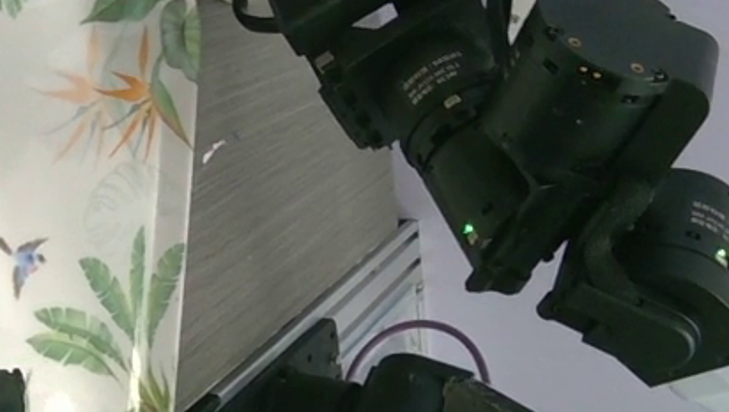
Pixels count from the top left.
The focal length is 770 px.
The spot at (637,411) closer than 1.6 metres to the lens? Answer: yes
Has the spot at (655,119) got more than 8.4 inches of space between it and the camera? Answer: yes
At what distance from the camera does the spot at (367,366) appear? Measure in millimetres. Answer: 724 millimetres
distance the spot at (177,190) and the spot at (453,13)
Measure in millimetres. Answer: 185 millimetres
